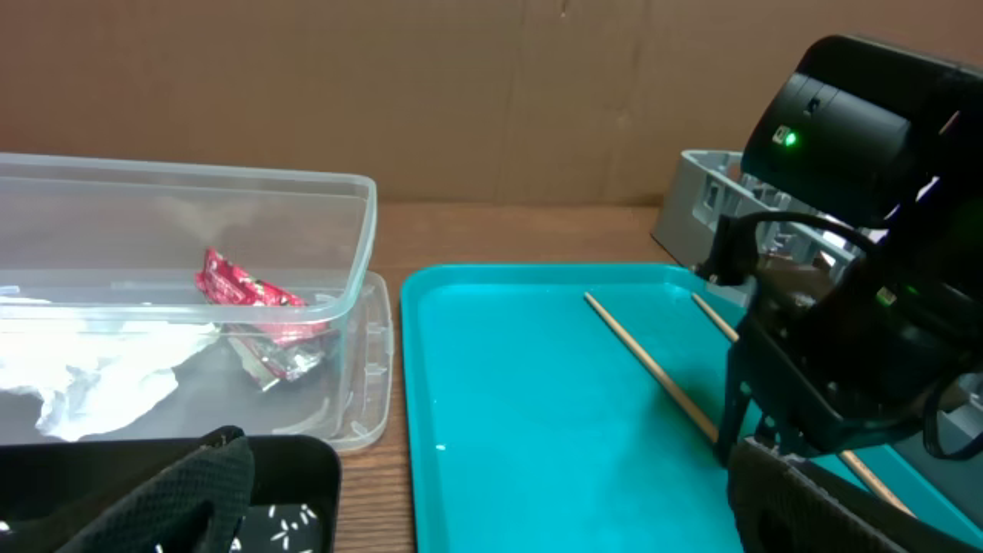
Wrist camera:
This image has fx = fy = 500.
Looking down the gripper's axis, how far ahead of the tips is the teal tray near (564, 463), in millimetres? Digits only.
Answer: 146
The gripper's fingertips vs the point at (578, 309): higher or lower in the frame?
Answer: lower
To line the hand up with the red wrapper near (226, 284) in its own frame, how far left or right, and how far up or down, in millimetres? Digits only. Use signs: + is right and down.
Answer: -198, 94
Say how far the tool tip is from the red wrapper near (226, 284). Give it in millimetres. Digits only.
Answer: 336
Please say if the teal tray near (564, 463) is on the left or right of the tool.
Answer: right
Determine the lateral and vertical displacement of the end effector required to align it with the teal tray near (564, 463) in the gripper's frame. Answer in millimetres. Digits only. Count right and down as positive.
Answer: 42, 156
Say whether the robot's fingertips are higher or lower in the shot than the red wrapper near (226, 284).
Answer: lower
